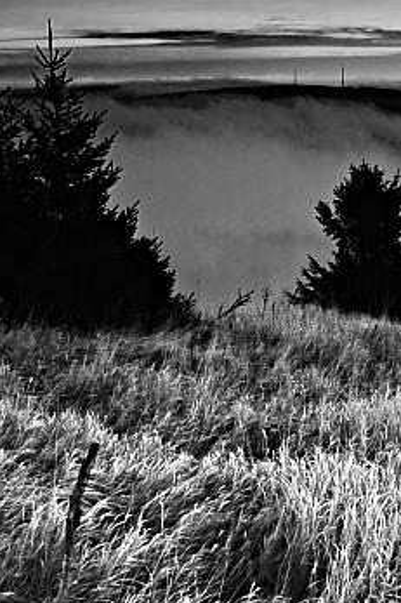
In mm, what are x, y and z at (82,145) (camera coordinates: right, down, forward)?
(-2373, -3156, 17573)

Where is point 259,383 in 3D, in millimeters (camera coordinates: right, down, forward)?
(494, 683, 6842)

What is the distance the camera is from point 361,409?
5.79m

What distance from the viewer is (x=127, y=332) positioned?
8862 millimetres

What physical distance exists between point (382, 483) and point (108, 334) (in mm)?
4734

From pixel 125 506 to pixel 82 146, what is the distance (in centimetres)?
1468

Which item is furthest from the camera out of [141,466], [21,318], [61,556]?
[21,318]

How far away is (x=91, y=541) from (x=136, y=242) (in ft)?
50.0

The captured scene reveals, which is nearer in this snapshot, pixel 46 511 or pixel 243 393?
pixel 46 511

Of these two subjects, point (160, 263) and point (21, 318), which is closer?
point (21, 318)

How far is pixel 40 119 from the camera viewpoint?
17.9 metres

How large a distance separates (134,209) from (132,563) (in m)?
16.0

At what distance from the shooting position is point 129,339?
8.24m

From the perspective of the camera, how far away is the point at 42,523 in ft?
10.4

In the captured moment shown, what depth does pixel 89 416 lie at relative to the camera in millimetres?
4961

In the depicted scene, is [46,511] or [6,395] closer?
[46,511]

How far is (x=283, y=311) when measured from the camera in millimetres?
10831

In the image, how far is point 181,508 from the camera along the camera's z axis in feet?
11.8

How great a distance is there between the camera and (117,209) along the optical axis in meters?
18.5

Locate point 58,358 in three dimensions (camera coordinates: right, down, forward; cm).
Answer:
(-120, 50, 718)

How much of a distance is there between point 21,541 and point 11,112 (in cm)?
2021

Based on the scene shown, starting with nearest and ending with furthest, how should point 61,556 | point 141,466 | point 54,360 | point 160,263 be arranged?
point 61,556 → point 141,466 → point 54,360 → point 160,263

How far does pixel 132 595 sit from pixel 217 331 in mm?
6547
